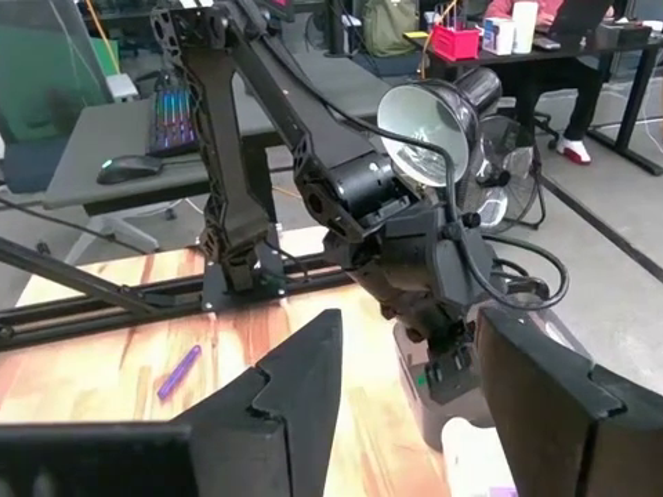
the camera and pixel (167, 124) less than 30 inches apart? (Y/N)
N.

the camera and pixel (194, 213) less than 53 inches apart? (Y/N)
N.

the camera and pixel (119, 31) less than 60 inches apart? (Y/N)
N.

the camera and pixel (257, 296) less than 10 inches apart? (Y/N)
N.

